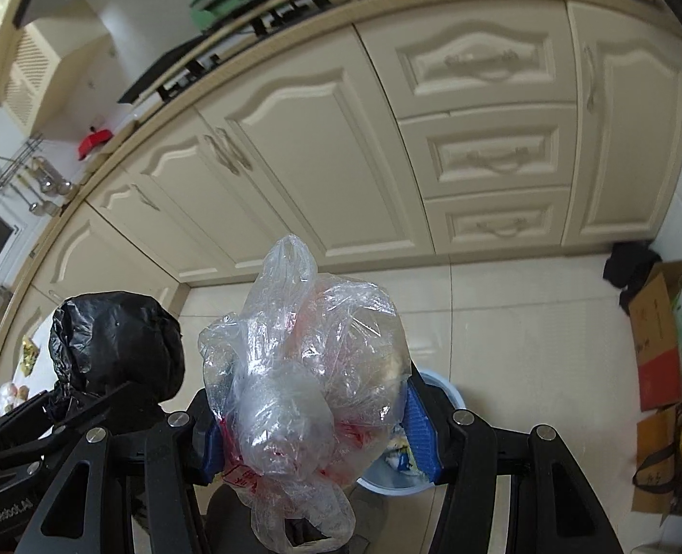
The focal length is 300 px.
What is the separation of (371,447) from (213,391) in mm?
64

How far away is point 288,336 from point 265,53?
56.5cm

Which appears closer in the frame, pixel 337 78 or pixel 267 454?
pixel 267 454

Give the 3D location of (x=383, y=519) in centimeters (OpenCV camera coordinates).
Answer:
(12.5, 61.6, 57.0)

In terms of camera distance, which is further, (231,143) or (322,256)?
(322,256)

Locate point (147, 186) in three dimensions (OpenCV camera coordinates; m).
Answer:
(-0.620, -0.300, 0.786)

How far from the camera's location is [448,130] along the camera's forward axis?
1.748ft

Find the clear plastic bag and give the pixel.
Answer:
(305, 377)

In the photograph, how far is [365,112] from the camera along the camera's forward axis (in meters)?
0.536

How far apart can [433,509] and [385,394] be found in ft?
2.392

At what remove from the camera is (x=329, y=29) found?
38.8 cm

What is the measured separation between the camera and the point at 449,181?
2.121ft

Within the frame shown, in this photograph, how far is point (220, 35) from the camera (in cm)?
47.3

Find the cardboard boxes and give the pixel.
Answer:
(658, 348)

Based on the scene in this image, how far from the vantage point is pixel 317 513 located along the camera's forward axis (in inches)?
3.64

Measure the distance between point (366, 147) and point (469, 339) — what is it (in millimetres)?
579

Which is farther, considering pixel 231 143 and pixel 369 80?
pixel 231 143

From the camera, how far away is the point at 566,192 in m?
0.568

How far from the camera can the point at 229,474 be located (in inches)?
3.36
